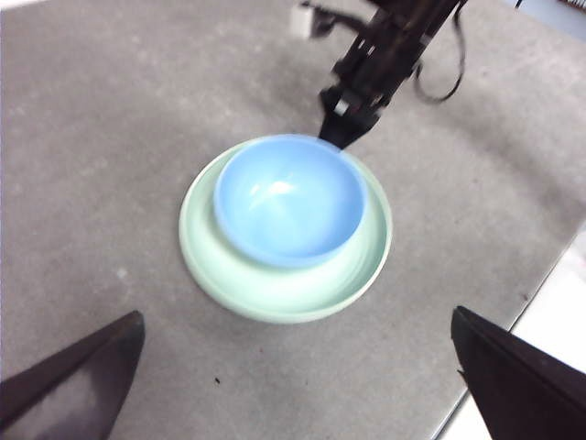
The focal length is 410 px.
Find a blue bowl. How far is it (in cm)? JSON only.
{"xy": [289, 194], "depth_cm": 46.3}
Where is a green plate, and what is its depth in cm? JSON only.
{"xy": [257, 291], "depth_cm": 38.2}
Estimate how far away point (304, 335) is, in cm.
37.6
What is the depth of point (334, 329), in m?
0.384
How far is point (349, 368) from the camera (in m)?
0.365
